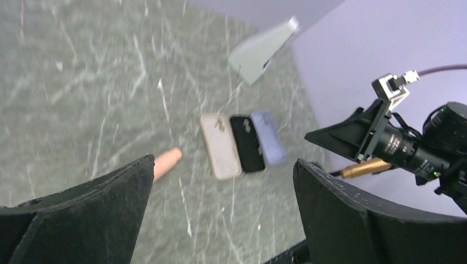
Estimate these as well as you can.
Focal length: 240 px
Question: What's the z-distance of the cream phone case at [216, 127] from the camera? Use m. Roughly is fine.
Answer: 0.57

Question: Can you measure the cream phone case at [216, 127] to the blue phone at [271, 146]? Use m. Roughly is fine.
Answer: 0.18

Question: What's the biggest dimension of the black phone at [251, 161]? Use m. Roughly is fine.
Answer: 0.15

